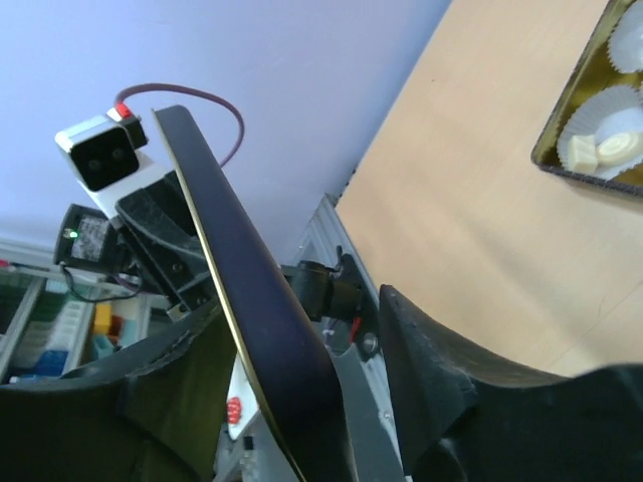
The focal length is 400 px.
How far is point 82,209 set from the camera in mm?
332

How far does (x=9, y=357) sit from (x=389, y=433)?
201.3 centimetres

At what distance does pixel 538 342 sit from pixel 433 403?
1.168 feet

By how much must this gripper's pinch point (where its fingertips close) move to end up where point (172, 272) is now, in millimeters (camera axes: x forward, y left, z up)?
(130, 101, -1)

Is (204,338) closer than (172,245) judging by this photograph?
Yes

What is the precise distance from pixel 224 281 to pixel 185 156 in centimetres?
6.9

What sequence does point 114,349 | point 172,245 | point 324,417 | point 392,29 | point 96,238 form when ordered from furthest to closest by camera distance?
point 114,349 > point 392,29 > point 96,238 > point 172,245 > point 324,417

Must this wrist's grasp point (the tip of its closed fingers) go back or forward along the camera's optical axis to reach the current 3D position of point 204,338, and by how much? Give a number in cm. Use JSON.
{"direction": "back", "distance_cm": 4.4}

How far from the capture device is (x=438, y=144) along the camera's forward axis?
0.578 metres

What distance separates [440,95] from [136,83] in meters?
0.491

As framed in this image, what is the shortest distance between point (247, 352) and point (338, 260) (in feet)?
2.144

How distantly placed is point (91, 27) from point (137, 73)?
8.3cm

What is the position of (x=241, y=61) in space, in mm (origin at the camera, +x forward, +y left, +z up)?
(668, 138, 309)

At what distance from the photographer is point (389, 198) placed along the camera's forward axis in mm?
654

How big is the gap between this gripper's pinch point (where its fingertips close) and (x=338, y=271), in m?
0.558

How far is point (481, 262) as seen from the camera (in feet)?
1.507

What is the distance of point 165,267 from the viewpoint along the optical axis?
0.278 meters

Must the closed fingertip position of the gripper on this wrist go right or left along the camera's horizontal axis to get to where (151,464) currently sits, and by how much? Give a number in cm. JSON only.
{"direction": "left", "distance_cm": 2.8}

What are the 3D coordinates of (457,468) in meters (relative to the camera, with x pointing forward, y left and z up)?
(0.070, -0.024, -0.040)

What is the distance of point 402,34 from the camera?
2.281 ft

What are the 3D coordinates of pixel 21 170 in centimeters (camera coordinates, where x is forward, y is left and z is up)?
(68.7, 52.9, 12.9)

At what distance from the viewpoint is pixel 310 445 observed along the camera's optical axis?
84 mm

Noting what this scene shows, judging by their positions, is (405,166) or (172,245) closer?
(172,245)

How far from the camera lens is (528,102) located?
1.491 ft

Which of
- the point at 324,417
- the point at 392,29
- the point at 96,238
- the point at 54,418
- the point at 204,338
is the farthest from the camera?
the point at 392,29

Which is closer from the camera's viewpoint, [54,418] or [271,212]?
[54,418]

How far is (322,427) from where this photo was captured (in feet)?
0.274
